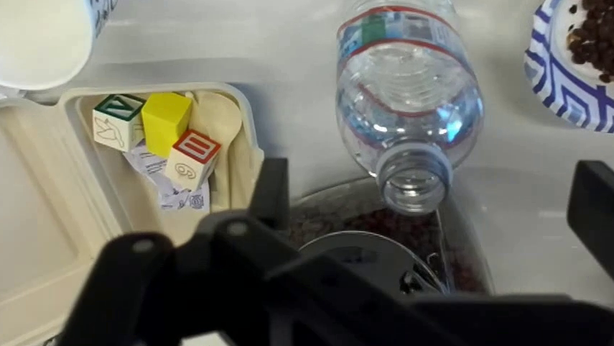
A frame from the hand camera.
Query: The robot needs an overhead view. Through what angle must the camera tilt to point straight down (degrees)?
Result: 42°
